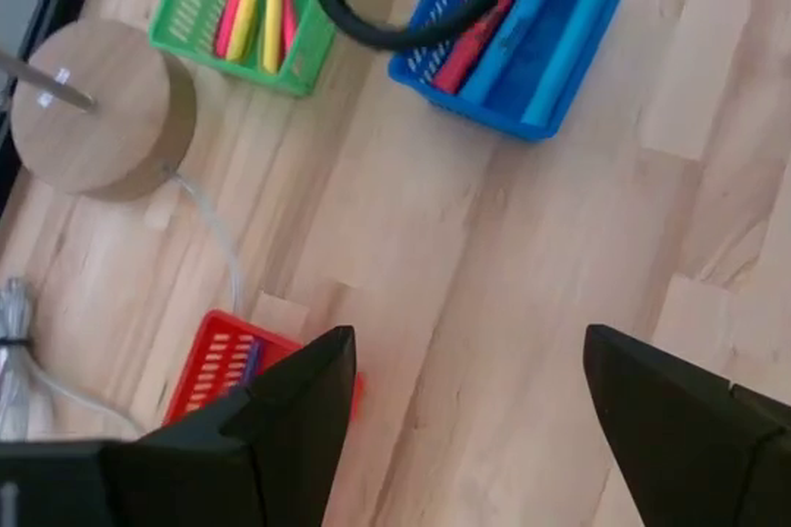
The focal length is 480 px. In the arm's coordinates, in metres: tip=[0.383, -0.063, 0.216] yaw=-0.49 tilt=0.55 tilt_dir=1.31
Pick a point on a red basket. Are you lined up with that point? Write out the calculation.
Red basket: pixel (224, 368)
Going straight down, the gripper lands at: (491, 355)
Gap right in the picture ≈ -0.182 m
Gap up in the picture ≈ -0.009 m
Picture right, in the arm's axes = (cos(yaw), sin(yaw)) = (cos(-0.49), sin(-0.49)) = (0.882, -0.471)
Picture up, in the arm's axes = (-sin(yaw), cos(yaw)) = (0.471, 0.882)
Move = gap right · picture right + gap up · picture up = -0.182 · (0.882, -0.471) + (-0.009) · (0.471, 0.882) = (-0.165, 0.078) m
Target = tip + move = (0.383, -0.063) + (-0.165, 0.078) = (0.218, 0.015) m
Length of the move = √((-0.165)² + 0.078²) = 0.183 m
Lined up (within 0.02 m)? 0.183 ≥ 0.02, so no
